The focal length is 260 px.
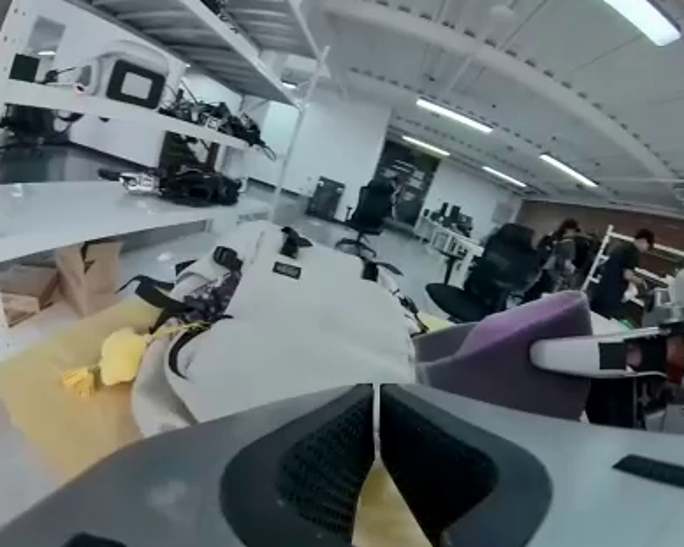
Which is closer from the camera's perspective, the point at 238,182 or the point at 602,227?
the point at 238,182

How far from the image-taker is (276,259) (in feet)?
1.473

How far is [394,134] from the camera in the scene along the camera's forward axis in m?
4.872

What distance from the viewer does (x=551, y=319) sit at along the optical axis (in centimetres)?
18.2

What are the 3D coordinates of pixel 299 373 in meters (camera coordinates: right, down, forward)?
(-0.044, 0.102, 0.264)

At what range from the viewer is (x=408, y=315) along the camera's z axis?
0.462 meters

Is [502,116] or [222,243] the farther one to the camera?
[502,116]

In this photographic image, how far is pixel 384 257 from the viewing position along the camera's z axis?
13.132 feet

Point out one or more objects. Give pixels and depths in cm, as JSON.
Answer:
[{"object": "backpack", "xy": [276, 333], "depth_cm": 30.7}, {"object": "cloth", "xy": [517, 352], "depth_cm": 19.3}]

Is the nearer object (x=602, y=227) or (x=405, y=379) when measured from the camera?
(x=405, y=379)

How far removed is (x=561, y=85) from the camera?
1974 millimetres

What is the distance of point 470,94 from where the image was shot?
3214 millimetres

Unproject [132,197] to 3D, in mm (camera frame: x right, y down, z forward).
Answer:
(-980, -333, 1062)

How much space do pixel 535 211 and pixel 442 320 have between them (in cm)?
563.2

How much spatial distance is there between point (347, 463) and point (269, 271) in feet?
1.157

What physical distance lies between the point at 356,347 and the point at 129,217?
1041 mm

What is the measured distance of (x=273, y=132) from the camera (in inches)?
203.45

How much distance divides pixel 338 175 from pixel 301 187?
2.751ft
